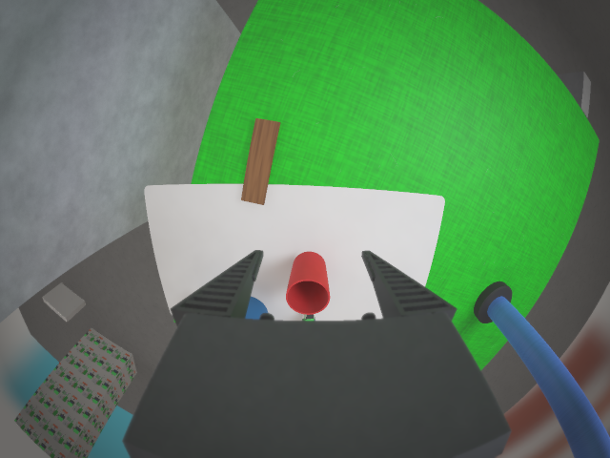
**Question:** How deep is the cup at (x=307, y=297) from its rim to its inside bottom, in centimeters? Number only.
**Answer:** 7

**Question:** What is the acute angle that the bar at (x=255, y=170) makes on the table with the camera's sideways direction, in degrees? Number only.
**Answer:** 77

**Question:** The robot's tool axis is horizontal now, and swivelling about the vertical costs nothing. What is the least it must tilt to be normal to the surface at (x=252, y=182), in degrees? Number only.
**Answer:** 90

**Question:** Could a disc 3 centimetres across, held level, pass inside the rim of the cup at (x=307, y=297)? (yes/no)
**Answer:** yes

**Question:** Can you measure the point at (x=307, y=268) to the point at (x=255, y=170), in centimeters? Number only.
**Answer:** 14

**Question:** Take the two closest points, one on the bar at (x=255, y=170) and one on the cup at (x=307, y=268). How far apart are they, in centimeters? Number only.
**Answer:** 9

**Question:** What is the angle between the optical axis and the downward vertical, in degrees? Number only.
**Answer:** 20

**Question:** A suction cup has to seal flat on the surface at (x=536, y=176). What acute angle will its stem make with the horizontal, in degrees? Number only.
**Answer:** 90

